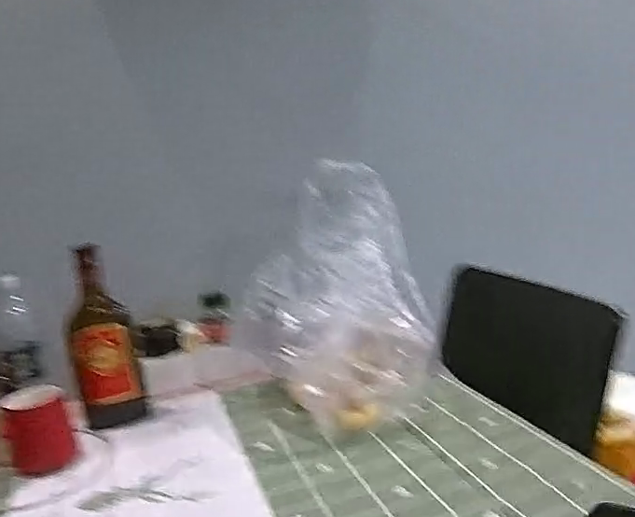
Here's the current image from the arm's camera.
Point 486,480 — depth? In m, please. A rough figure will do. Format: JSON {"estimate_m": 0.63}
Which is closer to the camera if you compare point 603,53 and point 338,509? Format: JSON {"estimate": "point 338,509"}
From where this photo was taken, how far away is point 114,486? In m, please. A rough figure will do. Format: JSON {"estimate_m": 0.74}
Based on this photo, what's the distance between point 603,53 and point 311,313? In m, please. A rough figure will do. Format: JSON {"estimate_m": 0.90}
